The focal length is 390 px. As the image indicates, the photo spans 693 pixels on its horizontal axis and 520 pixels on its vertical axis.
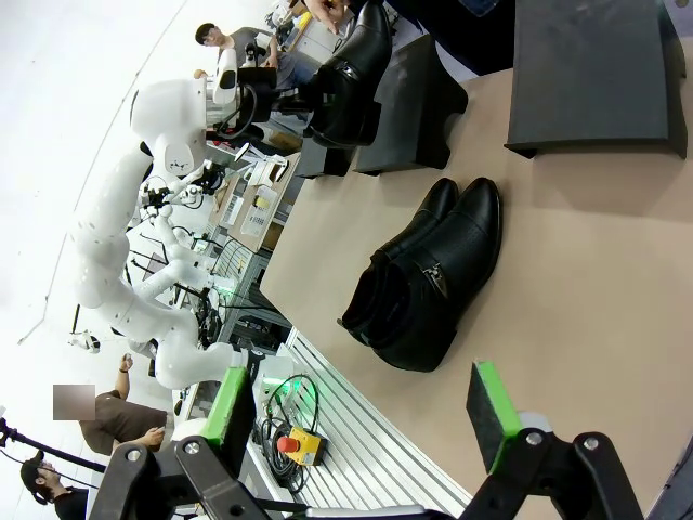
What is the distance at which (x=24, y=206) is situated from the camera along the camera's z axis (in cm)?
261.3

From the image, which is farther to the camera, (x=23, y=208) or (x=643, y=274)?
(x=23, y=208)

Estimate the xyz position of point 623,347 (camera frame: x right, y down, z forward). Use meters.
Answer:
(0.254, 0.073, 0.293)

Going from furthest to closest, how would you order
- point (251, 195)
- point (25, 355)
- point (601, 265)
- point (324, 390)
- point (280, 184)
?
point (25, 355) > point (251, 195) > point (280, 184) > point (324, 390) > point (601, 265)

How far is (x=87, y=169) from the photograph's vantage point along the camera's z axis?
2.834 m

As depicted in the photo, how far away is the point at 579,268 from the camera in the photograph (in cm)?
36.4

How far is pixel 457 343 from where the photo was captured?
1.569 ft

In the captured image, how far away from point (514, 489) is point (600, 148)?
43.8 centimetres

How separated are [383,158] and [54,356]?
3724 mm

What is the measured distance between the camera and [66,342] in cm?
294.5

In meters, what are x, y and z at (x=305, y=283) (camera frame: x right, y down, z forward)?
(-0.101, 0.038, 0.952)

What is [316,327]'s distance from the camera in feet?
2.685

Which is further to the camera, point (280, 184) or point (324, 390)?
point (280, 184)

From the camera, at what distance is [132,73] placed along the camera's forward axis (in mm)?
2832

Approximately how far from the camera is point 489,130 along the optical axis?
1.867 feet

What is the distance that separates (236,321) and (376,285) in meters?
1.843

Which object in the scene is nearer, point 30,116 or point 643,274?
point 643,274

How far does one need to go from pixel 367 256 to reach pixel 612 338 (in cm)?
49.8

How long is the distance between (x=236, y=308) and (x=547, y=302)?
1861 mm

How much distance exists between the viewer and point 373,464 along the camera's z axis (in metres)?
0.711

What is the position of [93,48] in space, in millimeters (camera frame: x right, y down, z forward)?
(-2295, -1985, 2613)

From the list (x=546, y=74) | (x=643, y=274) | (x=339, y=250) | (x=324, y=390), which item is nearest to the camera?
(x=643, y=274)

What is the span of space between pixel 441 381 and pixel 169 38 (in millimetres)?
3743
